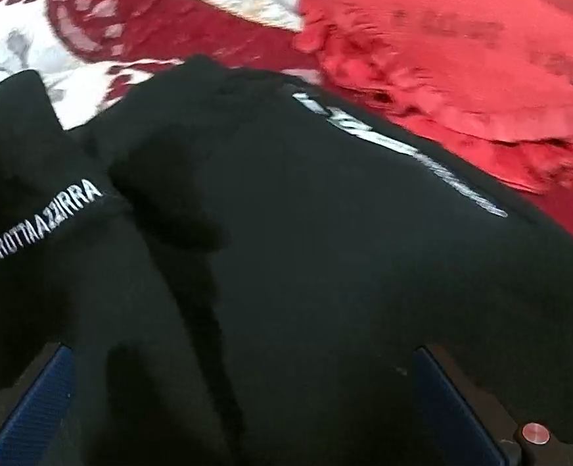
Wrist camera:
Let me check the distance from point (132, 281) to point (357, 174).
[1] 119 mm
[2] 64 mm
[3] 219 mm

1

How far away does point (449, 382) sit from the point where this was shot?
[1] 25 mm
[2] 47 mm
[3] 168 mm
[4] 89 mm

4

Give me the range from the camera to point (547, 368).
[1] 199 mm
[2] 132 mm
[3] 452 mm
[4] 300 mm

2

